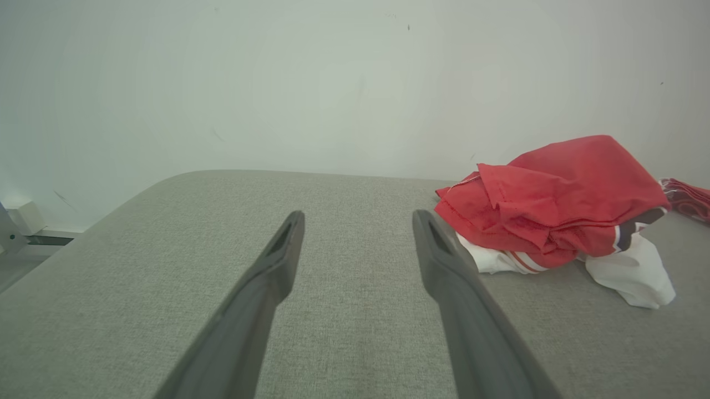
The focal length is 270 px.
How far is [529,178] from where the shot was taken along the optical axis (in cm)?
25.8

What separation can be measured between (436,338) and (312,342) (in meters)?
0.094

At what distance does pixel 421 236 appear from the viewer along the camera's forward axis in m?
0.095

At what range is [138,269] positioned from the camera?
249 mm

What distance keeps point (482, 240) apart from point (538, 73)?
0.487m

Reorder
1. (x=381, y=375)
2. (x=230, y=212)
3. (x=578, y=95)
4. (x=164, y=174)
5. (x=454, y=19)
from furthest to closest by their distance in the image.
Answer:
(x=164, y=174) → (x=578, y=95) → (x=454, y=19) → (x=230, y=212) → (x=381, y=375)

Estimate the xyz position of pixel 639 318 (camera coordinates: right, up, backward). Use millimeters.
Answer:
(252, -96, -223)

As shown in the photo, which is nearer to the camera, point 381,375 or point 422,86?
point 381,375

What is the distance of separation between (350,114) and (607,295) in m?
0.506

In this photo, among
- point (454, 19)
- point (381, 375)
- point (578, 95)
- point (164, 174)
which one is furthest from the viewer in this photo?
point (164, 174)

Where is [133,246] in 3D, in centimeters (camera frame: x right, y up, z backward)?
(-24.0, -3.9, -28.0)

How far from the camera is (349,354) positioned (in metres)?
0.191

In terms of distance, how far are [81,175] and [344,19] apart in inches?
28.82

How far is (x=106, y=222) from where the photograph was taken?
1.083 ft

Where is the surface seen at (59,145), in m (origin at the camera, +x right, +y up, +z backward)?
(-0.707, 0.156, -0.595)

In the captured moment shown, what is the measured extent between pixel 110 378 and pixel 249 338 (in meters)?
0.195

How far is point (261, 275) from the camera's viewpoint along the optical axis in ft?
0.251

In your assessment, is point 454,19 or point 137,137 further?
point 137,137

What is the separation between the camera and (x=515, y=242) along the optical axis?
24.0 centimetres

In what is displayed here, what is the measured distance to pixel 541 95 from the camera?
55.7cm

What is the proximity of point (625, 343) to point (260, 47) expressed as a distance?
66.9 centimetres

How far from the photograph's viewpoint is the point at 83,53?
1.669ft
